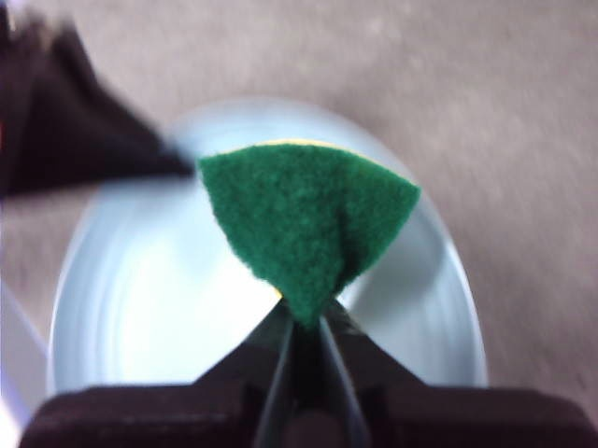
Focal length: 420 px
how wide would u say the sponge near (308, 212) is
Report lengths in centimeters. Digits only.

4.8

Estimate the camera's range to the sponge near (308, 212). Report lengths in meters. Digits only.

0.110

